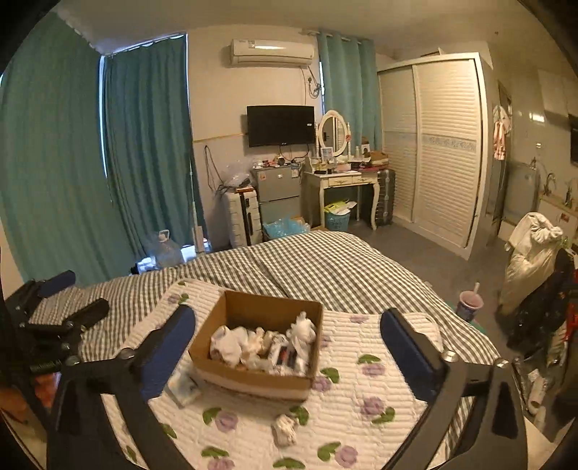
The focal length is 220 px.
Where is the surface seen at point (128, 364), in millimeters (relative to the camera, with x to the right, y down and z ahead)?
(-64, 48, 61)

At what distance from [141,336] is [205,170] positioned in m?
1.917

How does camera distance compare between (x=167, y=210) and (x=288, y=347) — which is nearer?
(x=288, y=347)

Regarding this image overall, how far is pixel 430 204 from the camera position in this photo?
208.0cm

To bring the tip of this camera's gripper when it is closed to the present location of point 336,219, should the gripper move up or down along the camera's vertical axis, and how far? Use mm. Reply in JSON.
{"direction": "up", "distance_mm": 272}

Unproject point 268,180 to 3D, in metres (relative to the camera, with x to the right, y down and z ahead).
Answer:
(-0.181, -0.555, 1.936)

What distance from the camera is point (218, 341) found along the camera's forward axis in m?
0.397

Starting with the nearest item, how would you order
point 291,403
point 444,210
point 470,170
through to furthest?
point 291,403, point 470,170, point 444,210

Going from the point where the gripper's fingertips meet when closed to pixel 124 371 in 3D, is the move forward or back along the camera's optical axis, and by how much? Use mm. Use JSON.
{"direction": "back", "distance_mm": 72}

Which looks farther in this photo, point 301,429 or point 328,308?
point 328,308

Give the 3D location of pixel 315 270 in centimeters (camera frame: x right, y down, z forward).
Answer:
(8.4, 8.8, 69.5)

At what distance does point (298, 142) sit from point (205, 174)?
1.025m

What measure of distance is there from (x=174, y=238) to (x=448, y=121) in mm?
3092

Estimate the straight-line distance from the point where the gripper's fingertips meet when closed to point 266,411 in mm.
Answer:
340

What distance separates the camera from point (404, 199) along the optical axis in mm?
2463

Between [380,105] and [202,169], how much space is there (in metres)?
2.330

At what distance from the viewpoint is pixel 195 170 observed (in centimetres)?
201.0

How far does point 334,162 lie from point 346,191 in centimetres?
41.8

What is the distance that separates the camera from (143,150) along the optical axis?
1.730m

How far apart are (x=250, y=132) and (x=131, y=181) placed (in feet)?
4.338

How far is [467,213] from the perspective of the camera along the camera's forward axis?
1639 mm

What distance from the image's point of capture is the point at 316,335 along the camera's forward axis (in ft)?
1.290

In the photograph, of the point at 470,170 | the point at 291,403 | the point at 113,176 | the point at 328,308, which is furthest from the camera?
the point at 113,176

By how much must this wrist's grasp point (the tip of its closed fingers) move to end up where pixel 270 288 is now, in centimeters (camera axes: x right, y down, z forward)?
(-5.3, 9.7, 50.8)

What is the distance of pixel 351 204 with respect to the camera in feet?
8.076

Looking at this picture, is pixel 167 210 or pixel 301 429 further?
pixel 167 210

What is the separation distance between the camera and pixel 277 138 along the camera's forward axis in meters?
2.116
